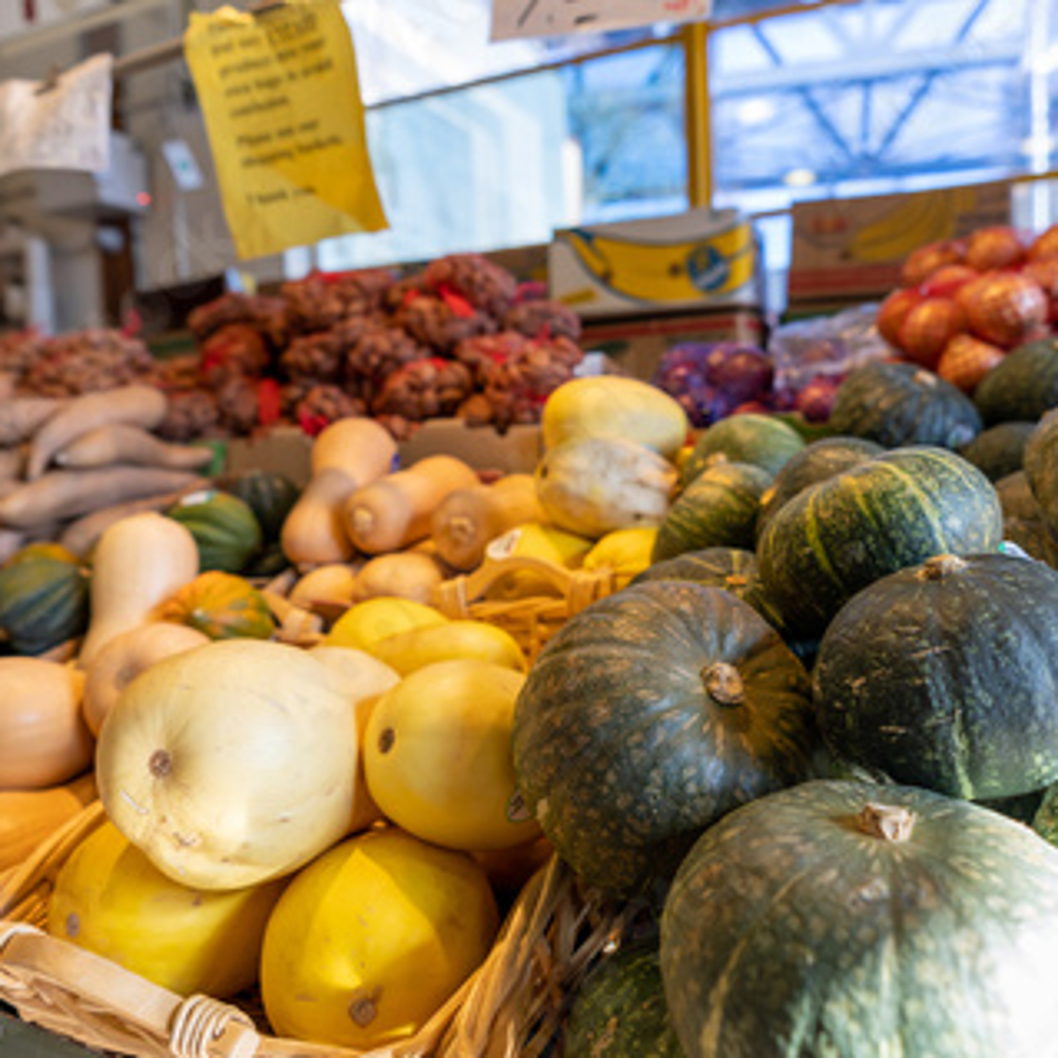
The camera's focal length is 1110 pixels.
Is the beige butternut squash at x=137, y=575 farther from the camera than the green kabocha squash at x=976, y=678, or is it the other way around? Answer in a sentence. Depth comparison of the beige butternut squash at x=137, y=575 and the green kabocha squash at x=976, y=678: the farther is the beige butternut squash.
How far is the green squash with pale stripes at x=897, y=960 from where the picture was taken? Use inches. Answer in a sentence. The z-distance from the camera to the green squash with pale stripes at x=897, y=960 is 15.8 inches.
